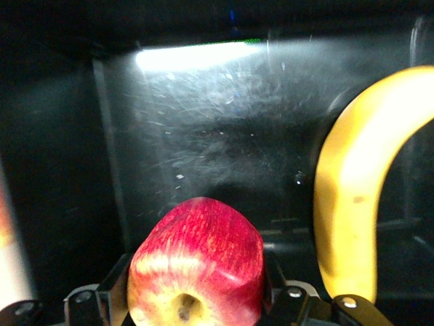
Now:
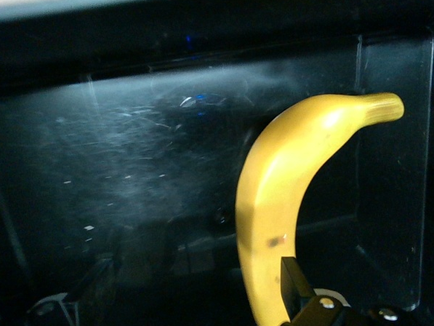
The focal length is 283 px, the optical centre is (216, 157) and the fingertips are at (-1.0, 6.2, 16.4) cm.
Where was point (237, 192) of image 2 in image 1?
[321, 155]
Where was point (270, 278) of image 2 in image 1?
[349, 234]
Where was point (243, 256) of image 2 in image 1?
[321, 212]
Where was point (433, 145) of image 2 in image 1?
out of view
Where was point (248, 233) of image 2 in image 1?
[335, 188]
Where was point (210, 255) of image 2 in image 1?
[283, 215]
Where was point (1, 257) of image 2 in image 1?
[107, 193]
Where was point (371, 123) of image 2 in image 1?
out of view
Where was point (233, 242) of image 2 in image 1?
[308, 203]
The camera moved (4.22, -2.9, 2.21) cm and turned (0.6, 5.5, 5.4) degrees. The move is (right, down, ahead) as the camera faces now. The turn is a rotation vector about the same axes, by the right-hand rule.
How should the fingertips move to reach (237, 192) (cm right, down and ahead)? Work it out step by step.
Match in image 1: (321, 155)
Lens distortion: small
Corrected for the turn = (321, 155) rotated by (-0.6, -5.5, -5.4) degrees = (291, 150)
Parallax in x = 291 − 237 = 54 px
Pixels from centre = 291 − 216 = 75 px
Depth = (focal length × move right − pixels from centre × move ahead) / parallax = (283 × 4.22 − 75 × 2.21) / 54 = (1194.26 − 165.75) / 54 = 1028.51 / 54 = 19.0 cm
Right of the camera = (x − centre x) × depth / focal length = (237 − 216) × 19.0 / 283 = 1.4 cm
Down from the camera = (y − centre y) × depth / focal length = (192 − 157) × 19.0 / 283 = 2.3 cm
From the fingertips = (right, down, depth) − fingertips = (1.4, 2.3, 19.0) − (-1.0, 6.2, 16.4) = (2.4, -3.9, 2.6) cm
If I closed now, would that point be between the fingertips? no
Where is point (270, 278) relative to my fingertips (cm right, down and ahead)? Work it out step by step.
Match in image 1: (349, 234)
Lens distortion: small
Corrected for the turn = (349, 234) rotated by (-0.6, -5.5, -5.4) degrees = (324, 223)
Parallax in y = 223 − 278 = -55 px
Pixels from centre = 223 − 157 = 66 px
Depth = (focal length × move down − pixels from centre × move ahead) / parallax = (283 × (-2.9) − 66 × 2.21) / (-55) = (-820.7 − 145.86) / (-55) = -966.56 / (-55) = 17.6 cm
Right of the camera = (x − centre x) × depth / focal length = (270 − 216) × 17.6 / 283 = 3.4 cm
Down from the camera = (y − centre y) × depth / focal length = (278 − 157) × 17.6 / 283 = 7.5 cm
From the fingertips = (right, down, depth) − fingertips = (3.4, 7.5, 17.6) − (-1.0, 6.2, 16.4) = (4.4, 1.3, 1.2) cm
If I closed now, would that point be between the fingertips? maybe
